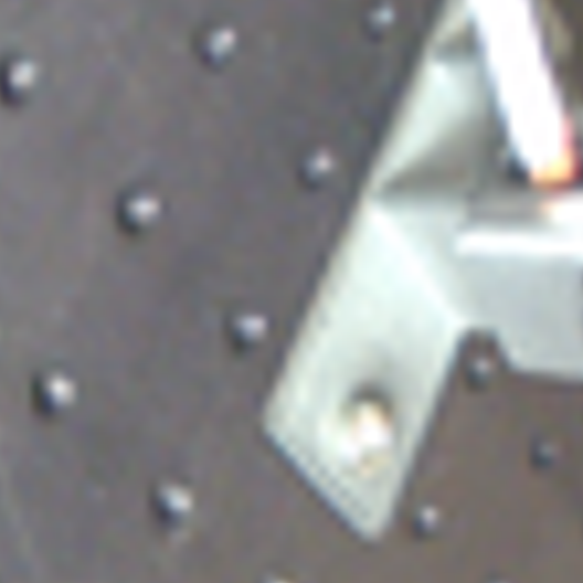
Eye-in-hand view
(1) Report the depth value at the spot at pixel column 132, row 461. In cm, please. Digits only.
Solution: 16.6
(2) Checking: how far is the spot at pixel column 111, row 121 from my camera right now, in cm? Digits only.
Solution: 16.2
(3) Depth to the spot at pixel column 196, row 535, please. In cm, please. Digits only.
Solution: 17.3
